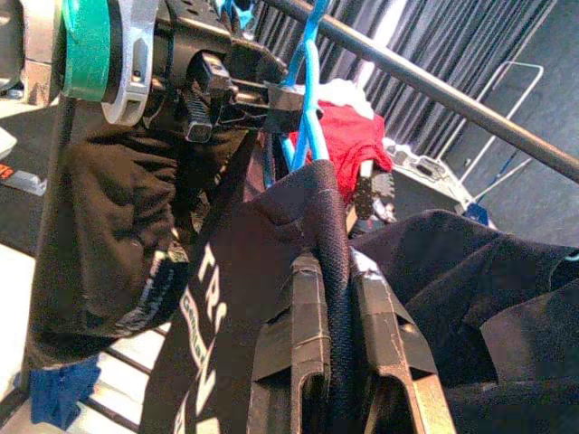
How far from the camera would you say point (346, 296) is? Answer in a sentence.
Point (346, 296) is at a depth of 83 mm.
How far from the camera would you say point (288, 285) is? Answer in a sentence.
Point (288, 285) is at a depth of 82 mm.
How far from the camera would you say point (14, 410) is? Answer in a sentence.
Point (14, 410) is at a depth of 668 mm.
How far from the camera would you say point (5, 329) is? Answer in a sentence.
Point (5, 329) is at a depth of 813 mm.
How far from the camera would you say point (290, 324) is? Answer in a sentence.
Point (290, 324) is at a depth of 73 mm.
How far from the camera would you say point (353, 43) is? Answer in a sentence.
Point (353, 43) is at a depth of 354 mm.
